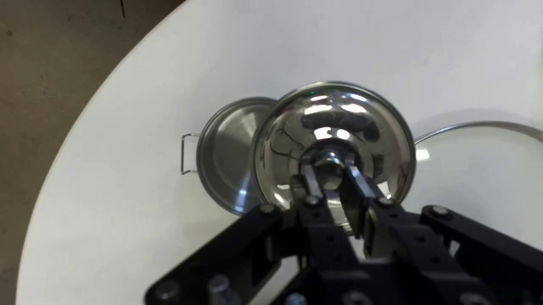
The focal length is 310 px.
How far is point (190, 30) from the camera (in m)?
0.27
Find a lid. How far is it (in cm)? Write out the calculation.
Pixel: (331, 137)
Opposite edges: (252, 148), (412, 138)
Size in the image = sqrt((412 - 252)^2 + (148 - 138)^2) = 160 px
True size: about 9.3 cm
Depth = focal length * true size / size in the image = 310 * 9.3 / 160 = 18.0 cm
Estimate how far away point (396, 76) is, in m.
0.27
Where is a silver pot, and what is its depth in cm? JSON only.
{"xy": [227, 156], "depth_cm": 25.7}
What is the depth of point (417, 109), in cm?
27.2
